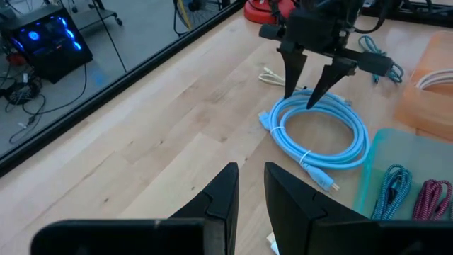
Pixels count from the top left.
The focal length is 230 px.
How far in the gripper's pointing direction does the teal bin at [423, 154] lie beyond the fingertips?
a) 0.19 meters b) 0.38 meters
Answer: a
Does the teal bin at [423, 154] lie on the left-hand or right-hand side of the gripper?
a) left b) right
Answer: b
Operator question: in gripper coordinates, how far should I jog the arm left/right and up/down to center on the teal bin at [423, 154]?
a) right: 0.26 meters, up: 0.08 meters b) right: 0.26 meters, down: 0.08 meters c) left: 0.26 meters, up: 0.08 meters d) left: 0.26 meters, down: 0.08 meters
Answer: b
